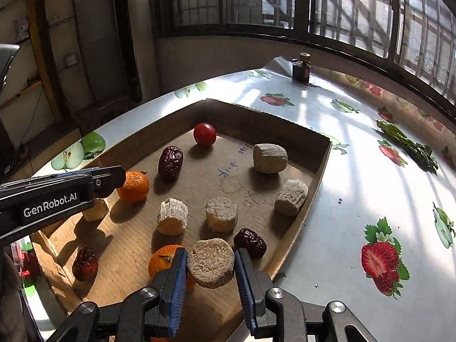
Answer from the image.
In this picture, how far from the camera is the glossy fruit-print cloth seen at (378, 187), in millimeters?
Close to 208 millimeters.
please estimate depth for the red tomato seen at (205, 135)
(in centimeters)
Roughly 24.4 centimeters.
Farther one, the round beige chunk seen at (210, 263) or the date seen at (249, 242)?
My answer is the date.
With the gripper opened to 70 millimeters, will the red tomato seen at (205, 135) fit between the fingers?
Yes
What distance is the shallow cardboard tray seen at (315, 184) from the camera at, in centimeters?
Its depth is about 17.6 centimeters.
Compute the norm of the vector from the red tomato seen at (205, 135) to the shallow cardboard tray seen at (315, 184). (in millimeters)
Just about 142 millimeters.
